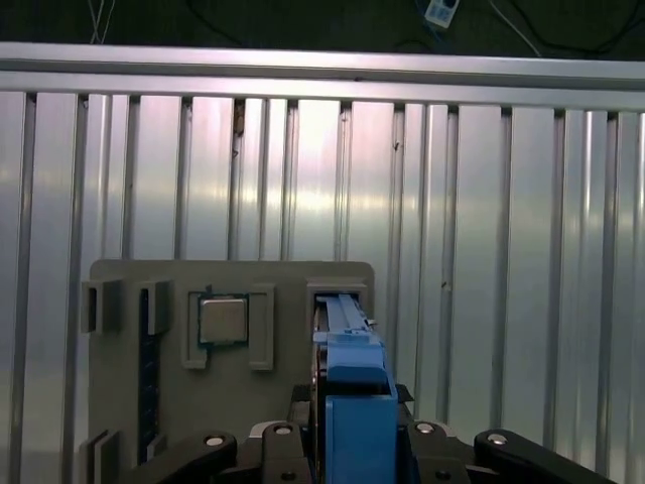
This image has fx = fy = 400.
What distance separates pixel x=285, y=162 from the camera, in mm?

300

Could you tell me how far apart pixel x=344, y=102 and pixel x=476, y=319 really are, in mm?

189

Taking depth into account, what's the distance between pixel x=37, y=450 and pixel x=285, y=162, in mm?

285

How far away does pixel x=486, y=307 sit from the point where this was shot, in mm?

294

Quick one: depth of pixel x=147, y=324, in mm?

270

Check whether the distance from the camera to pixel x=482, y=179 is below 700 mm. Yes or no?

Yes.

